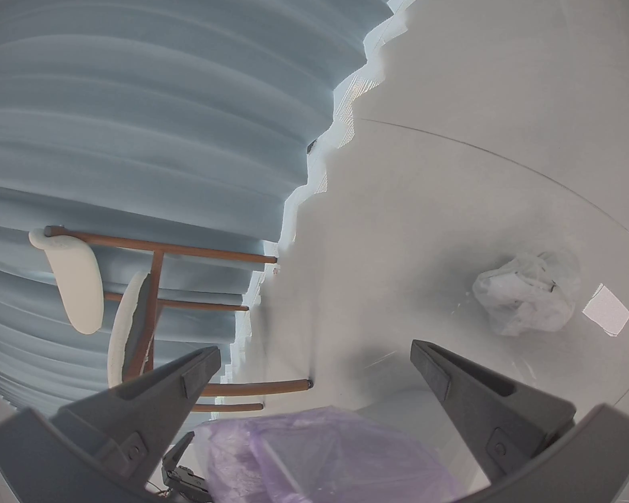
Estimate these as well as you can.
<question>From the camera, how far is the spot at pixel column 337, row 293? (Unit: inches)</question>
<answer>17.5</answer>
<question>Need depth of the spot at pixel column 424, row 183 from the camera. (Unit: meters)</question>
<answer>0.305</answer>
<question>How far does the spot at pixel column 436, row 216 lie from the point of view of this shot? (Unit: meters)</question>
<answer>0.282</answer>
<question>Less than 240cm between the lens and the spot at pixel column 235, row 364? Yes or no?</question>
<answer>Yes.</answer>
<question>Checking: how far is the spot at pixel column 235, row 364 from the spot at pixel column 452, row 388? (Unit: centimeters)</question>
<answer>120.1</answer>
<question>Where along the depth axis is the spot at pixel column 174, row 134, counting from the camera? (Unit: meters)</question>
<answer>0.373</answer>
